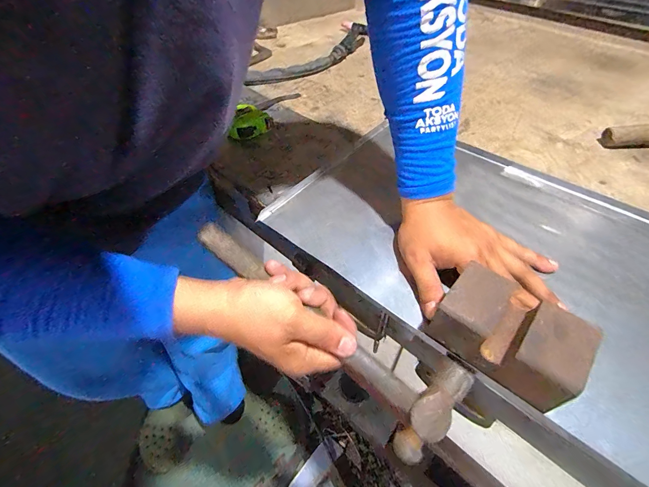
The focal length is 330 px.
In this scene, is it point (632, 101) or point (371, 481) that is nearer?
point (632, 101)

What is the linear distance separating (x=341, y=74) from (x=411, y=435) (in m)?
0.673

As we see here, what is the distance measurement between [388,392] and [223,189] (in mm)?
369

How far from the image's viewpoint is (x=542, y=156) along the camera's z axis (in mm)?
499

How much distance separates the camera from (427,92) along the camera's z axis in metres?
0.314

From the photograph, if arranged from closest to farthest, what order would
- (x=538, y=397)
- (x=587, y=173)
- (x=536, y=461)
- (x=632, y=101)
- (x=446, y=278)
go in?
(x=538, y=397)
(x=446, y=278)
(x=536, y=461)
(x=587, y=173)
(x=632, y=101)

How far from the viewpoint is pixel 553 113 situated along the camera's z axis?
589 mm

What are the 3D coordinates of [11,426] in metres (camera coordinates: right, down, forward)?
(-1.176, 0.689, 1.237)

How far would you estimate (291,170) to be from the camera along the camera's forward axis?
1.610ft

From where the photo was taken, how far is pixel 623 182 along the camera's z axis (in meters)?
0.456

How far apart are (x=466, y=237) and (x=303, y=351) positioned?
0.195 metres

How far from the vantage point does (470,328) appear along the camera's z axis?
26.1cm

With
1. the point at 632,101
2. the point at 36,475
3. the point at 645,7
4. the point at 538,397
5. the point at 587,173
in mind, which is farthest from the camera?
the point at 36,475

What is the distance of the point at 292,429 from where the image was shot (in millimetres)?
939

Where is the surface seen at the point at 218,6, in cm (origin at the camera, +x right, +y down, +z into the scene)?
(-6.6, -14.7, 20.4)

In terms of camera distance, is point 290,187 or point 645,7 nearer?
point 290,187

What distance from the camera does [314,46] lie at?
0.794 m

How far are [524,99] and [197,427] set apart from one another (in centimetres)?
114.1

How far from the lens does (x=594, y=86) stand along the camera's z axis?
643 millimetres

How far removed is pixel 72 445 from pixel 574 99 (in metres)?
2.002

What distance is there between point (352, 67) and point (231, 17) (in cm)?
56.2

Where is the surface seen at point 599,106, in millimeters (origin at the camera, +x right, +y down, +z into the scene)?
(498, -248, 596)
